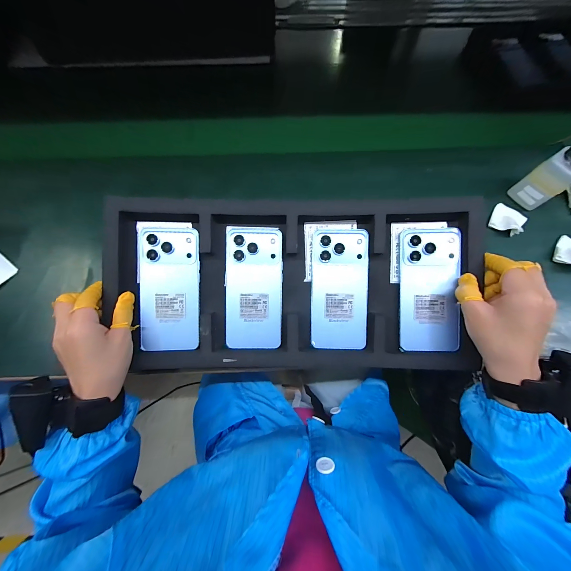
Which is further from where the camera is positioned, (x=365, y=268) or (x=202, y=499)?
(x=365, y=268)

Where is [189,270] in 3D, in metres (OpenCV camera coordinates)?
(-0.130, -0.020, 0.325)

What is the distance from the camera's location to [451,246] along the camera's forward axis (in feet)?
1.032

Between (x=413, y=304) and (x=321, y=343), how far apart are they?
0.135 metres

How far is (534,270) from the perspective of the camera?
263 millimetres

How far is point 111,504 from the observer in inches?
10.87

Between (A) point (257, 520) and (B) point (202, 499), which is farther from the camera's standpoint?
(B) point (202, 499)

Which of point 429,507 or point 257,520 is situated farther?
point 429,507

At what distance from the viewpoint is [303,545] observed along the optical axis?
0.198 m

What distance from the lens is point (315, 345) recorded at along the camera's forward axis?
12.94 inches

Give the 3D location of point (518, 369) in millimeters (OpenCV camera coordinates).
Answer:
(239, 87, 248)

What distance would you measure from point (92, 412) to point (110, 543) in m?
0.123

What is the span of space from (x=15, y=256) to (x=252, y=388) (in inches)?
18.00

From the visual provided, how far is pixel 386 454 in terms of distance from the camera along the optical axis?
1.076 feet

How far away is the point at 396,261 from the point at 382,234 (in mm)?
45

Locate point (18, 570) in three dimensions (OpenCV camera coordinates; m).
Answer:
(-0.205, 0.219, 0.185)

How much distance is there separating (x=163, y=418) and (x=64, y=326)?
2.661ft

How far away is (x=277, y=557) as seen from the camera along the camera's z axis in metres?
0.169

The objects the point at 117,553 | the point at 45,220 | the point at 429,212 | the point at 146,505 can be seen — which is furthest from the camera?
the point at 45,220

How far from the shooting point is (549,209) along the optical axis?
42.2cm

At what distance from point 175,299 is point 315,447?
0.256 metres

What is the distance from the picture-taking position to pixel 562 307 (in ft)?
1.258

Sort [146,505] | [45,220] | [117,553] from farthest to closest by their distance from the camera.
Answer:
[45,220] → [146,505] → [117,553]
